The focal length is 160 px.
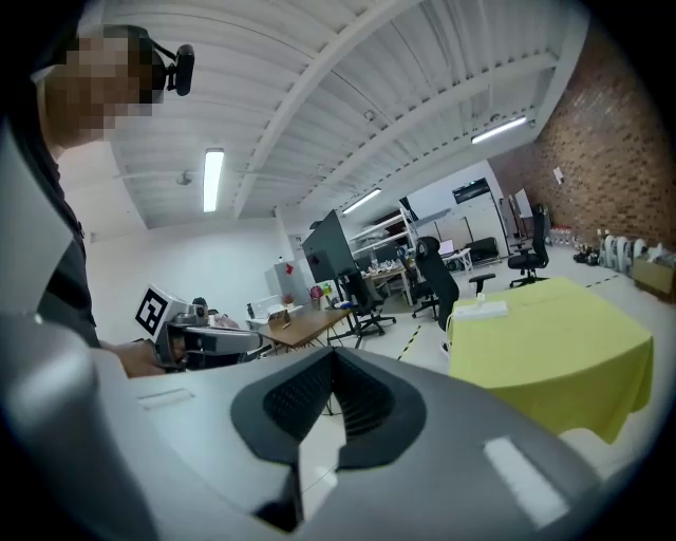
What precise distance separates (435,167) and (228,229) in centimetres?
463.1

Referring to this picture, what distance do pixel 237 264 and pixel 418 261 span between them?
2.880 meters

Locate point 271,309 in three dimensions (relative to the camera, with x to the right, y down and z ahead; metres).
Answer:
(-0.862, 0.562, 1.983)

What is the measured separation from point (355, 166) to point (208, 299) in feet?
10.973

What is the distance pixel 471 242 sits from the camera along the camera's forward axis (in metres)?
3.527

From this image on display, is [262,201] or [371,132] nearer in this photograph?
[371,132]

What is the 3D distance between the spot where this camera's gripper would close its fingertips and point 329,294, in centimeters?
300.6

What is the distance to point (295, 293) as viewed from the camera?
267.6 cm

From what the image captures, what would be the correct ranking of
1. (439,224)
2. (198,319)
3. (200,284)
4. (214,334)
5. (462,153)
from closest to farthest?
(214,334) → (198,319) → (200,284) → (462,153) → (439,224)

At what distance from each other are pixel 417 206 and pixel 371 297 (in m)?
6.112

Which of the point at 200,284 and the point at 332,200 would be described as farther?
the point at 332,200

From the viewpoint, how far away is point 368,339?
82.17 inches

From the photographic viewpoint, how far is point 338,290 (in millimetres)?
2281

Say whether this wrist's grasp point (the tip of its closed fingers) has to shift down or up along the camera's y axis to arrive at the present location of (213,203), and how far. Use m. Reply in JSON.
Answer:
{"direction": "up", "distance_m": 0.916}

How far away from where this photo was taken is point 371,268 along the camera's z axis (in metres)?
3.526

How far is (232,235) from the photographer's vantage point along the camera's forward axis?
2702 millimetres

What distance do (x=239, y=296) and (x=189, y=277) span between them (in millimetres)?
908

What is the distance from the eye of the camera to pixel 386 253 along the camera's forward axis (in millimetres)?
3510

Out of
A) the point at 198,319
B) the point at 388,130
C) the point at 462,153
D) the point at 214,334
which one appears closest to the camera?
the point at 214,334

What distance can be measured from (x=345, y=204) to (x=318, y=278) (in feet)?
9.661

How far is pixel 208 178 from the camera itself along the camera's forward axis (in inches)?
51.83

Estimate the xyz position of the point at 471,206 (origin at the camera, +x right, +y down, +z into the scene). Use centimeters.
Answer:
(356.4, -159.3, 332.9)

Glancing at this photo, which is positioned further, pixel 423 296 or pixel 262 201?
pixel 262 201

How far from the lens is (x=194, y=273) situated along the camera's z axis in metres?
2.120

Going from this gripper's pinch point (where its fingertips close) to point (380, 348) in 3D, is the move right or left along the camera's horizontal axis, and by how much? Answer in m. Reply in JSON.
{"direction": "right", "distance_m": 0.538}

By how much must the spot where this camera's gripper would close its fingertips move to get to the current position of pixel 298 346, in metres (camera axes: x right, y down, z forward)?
(-0.239, 0.452, 0.828)

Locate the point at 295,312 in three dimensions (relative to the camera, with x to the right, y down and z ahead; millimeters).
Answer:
(-537, 585, 1961)
